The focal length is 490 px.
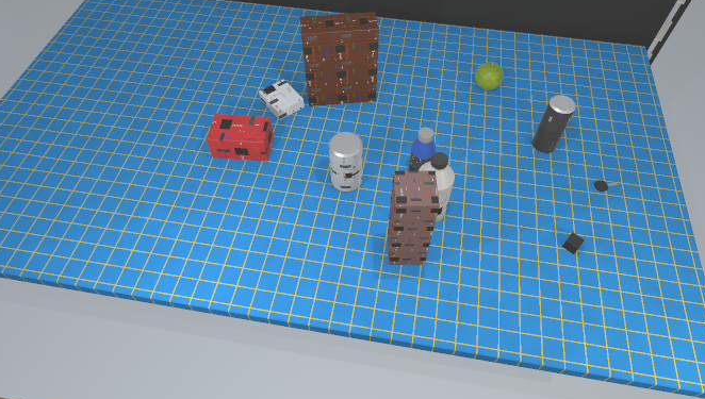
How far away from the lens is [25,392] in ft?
5.33

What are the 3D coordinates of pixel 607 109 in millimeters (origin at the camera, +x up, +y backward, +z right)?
(218, -1161, 614)

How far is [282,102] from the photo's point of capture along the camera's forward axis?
1.14 metres

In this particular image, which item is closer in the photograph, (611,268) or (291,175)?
(611,268)

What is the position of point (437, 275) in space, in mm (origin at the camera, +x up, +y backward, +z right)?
(-142, -921, 160)

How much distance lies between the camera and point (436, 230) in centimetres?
97.6

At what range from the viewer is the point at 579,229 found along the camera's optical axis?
0.97m

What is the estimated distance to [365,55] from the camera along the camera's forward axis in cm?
106.3

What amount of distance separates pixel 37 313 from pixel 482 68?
1.72 m

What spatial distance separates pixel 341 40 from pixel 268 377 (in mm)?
1142

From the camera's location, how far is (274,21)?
4.458ft

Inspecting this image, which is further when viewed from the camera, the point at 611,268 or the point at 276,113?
the point at 276,113

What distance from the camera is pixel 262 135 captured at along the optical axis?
103.6cm

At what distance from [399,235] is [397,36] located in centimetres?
69.8

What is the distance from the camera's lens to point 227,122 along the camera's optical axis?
1058mm

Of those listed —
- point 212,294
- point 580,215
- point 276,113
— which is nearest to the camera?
point 212,294

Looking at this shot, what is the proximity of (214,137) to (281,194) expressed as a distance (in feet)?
0.61

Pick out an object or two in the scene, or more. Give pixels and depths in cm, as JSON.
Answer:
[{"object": "bottle", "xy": [422, 149], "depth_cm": 96.5}, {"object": "box", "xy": [340, 57], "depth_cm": 106.1}, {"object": "can", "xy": [553, 123], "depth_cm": 100.7}]
